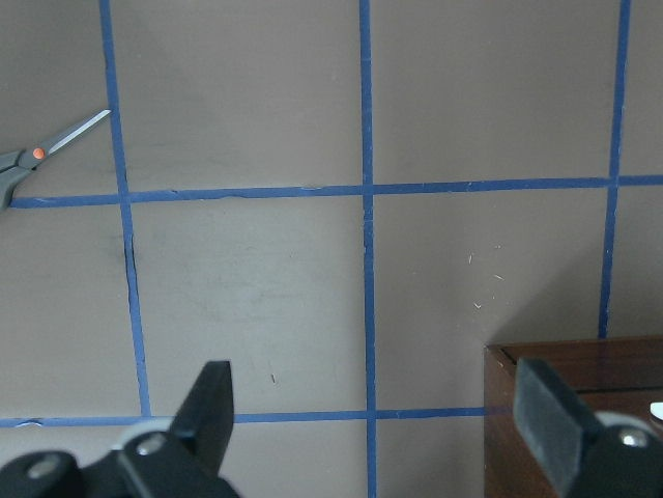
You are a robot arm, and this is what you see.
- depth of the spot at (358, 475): 50 cm.
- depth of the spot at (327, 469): 50 cm.
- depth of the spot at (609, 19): 46 cm.
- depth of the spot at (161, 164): 48 cm.
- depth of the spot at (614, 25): 46 cm.
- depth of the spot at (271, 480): 51 cm.
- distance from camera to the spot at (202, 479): 8 cm.
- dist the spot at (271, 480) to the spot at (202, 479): 47 cm.
